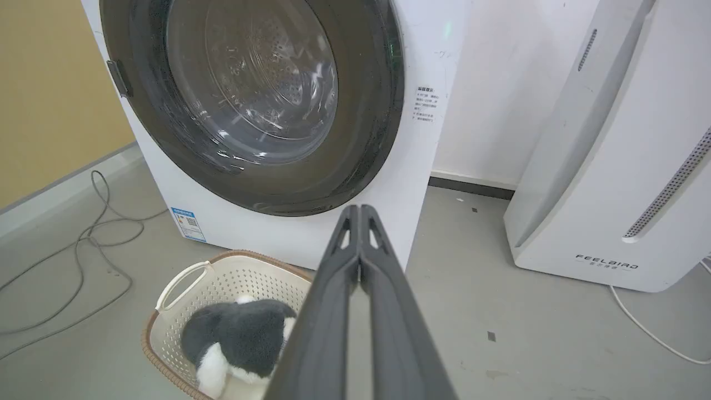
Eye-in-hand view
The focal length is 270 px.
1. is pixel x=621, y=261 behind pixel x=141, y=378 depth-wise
Yes.
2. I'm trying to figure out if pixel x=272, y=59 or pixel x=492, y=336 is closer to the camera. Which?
pixel x=272, y=59
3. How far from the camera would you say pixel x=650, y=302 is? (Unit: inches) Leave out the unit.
25.9
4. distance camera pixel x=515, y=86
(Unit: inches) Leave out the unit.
31.0
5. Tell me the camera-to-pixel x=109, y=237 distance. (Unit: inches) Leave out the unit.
30.9
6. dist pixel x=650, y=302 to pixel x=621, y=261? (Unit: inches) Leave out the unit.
6.8
